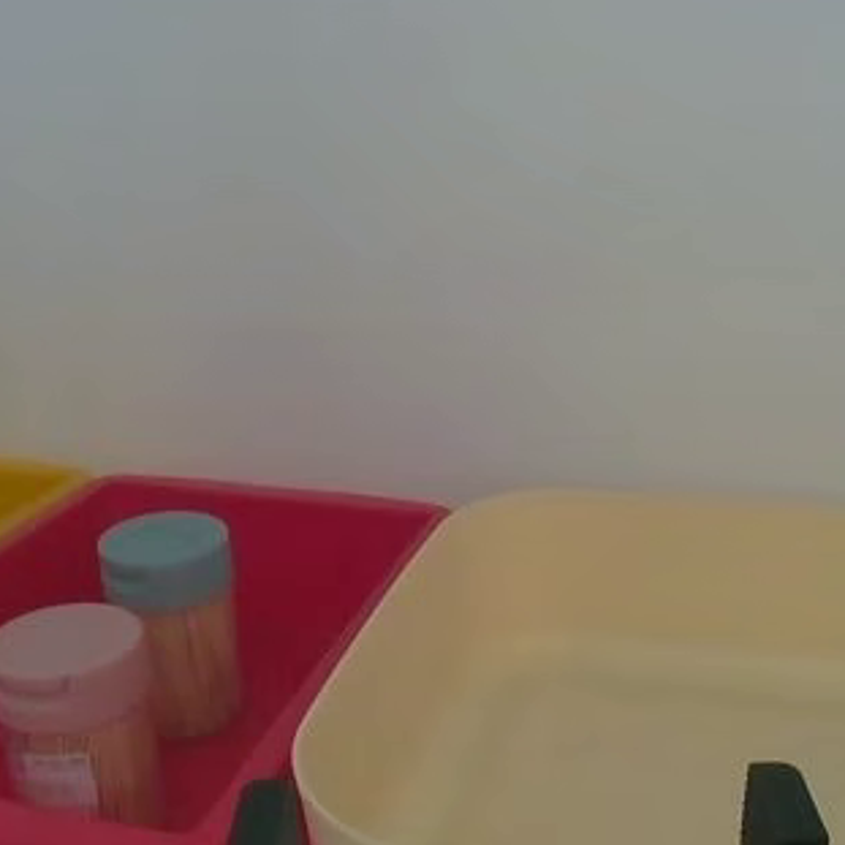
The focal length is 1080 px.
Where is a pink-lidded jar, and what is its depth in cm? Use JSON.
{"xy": [69, 669], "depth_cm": 32.8}
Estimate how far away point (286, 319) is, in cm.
52.4
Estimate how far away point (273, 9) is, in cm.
46.7
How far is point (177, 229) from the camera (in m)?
0.52
